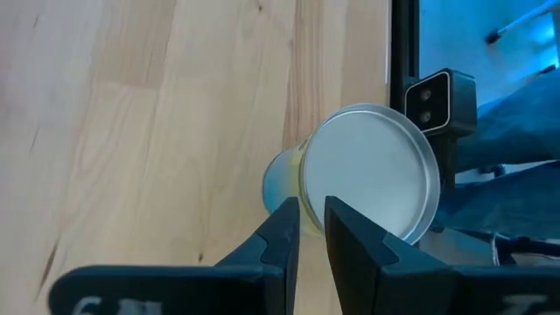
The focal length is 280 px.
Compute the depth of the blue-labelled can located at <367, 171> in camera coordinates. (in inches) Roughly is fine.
Roughly 5 in.
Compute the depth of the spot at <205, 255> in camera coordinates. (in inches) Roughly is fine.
Roughly 8 in.
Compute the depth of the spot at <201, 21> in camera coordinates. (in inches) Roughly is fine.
Roughly 9 in.
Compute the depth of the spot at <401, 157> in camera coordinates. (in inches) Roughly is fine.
Roughly 5 in.
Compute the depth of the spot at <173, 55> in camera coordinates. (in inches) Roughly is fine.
Roughly 8 in.
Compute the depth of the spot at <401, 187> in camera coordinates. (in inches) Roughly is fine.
Roughly 5 in.
